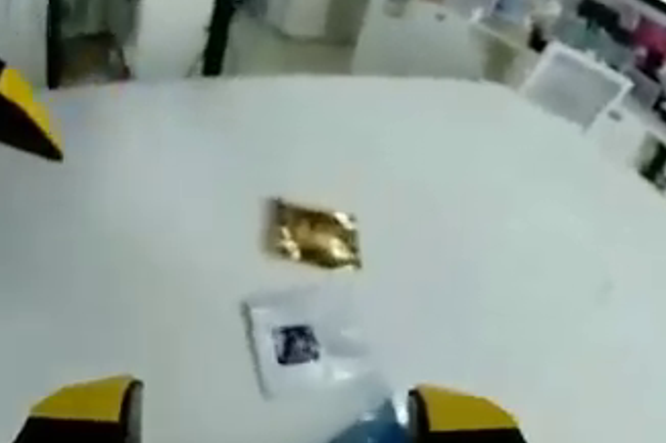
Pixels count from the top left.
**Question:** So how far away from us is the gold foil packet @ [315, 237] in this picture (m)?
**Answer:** Approx. 0.285 m

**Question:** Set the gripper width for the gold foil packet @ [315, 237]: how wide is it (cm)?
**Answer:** Approx. 6.2 cm

